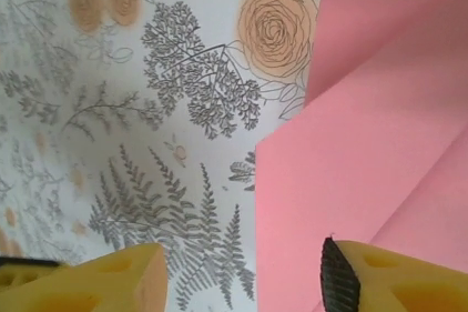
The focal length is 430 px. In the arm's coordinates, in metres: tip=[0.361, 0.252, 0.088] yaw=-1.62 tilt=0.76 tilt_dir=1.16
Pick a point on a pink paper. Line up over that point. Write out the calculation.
Pink paper: at (397, 112)
Going straight down, the gripper lands at: (387, 168)
Offset right in the picture ≈ 0.003 m
Offset up in the picture ≈ 0.020 m
Picture right, in the arm's axes = (cos(yaw), sin(yaw)) = (cos(-1.62), sin(-1.62)) = (-0.049, -0.999)
Picture up, in the arm's axes = (-sin(yaw), cos(yaw)) = (0.999, -0.049)
Move = offset right × picture right + offset up × picture up = 0.003 × (-0.049, -0.999) + 0.020 × (0.999, -0.049) = (0.020, -0.004) m
New position = tip + move = (0.361, 0.252) + (0.020, -0.004) = (0.381, 0.248) m
Distance to move = √(0.020² + (-0.004)²) = 0.02040 m
Lined up already (within 0.02 m)? 0.02040 ≥ 0.02, so no
